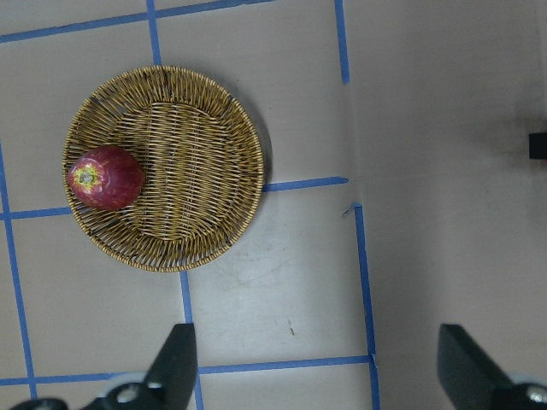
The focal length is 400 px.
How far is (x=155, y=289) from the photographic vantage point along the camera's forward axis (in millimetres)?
534

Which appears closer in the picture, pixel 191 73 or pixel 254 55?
pixel 191 73

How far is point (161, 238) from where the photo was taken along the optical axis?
522mm

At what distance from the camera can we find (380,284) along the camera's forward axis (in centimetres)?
51.3

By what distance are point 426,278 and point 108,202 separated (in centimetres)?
40.2

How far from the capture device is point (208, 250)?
1.637 ft

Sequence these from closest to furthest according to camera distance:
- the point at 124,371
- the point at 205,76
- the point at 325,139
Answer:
the point at 205,76
the point at 325,139
the point at 124,371

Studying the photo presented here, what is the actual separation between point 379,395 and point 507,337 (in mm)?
180

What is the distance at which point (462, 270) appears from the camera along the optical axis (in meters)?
0.504

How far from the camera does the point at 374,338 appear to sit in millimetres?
517

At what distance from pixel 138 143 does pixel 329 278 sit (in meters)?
0.304

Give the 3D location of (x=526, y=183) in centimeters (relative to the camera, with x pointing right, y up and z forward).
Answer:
(31.3, 2.9, 49.3)

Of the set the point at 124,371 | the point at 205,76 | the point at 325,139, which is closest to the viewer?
the point at 205,76

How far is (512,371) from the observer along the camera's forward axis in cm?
50.7

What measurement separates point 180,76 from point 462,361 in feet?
1.471

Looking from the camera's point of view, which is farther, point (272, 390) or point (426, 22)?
point (272, 390)

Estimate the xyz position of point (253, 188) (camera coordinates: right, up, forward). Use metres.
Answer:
(-0.028, 0.022, 0.485)

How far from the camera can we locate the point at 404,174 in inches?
19.79

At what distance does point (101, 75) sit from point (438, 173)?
455mm

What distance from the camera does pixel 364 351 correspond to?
20.45 inches

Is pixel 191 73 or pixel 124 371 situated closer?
pixel 191 73

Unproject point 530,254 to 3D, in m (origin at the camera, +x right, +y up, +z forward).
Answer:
(0.320, -0.061, 0.497)

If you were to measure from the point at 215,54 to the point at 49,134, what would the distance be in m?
0.248
